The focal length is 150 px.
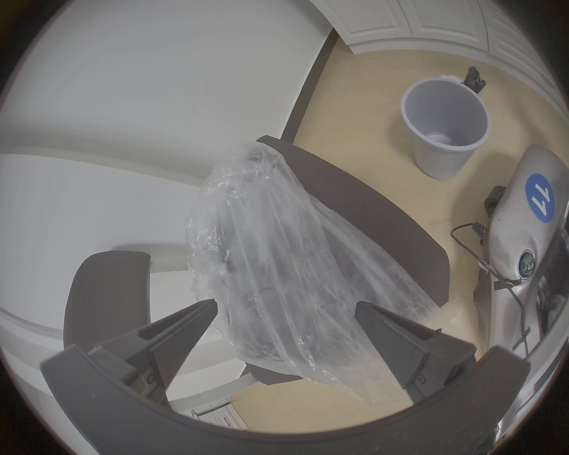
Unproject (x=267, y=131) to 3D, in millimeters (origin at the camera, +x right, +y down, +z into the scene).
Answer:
(-83, -502, 714)

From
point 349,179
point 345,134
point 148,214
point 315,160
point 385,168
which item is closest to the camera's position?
point 349,179

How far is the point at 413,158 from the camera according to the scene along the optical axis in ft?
1.361

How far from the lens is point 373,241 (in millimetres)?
119

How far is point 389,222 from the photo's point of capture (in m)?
0.116

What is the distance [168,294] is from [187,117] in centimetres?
65.3

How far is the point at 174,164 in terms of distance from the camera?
0.513m

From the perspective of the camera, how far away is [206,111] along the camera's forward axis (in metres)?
0.497

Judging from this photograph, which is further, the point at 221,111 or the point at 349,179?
the point at 221,111

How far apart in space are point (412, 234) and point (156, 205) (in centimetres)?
49.1

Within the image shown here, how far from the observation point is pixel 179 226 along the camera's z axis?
1.267 ft

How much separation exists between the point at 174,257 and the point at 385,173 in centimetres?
76.8

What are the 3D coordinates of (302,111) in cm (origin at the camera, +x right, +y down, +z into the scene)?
(11.5, -70.2, 77.8)

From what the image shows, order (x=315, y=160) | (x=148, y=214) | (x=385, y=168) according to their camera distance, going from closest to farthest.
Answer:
(x=315, y=160), (x=148, y=214), (x=385, y=168)

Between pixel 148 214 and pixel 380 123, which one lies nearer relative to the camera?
pixel 148 214

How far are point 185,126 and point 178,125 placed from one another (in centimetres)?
2.8

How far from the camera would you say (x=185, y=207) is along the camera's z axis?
0.377 m

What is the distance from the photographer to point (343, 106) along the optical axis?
0.621 meters

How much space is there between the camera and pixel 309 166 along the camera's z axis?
0.608 ft

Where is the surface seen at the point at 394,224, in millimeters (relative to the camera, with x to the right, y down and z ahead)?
(95, -3, 113)

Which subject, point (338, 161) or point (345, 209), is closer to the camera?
point (345, 209)

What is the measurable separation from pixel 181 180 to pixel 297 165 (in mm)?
325

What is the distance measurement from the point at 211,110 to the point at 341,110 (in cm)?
61.7
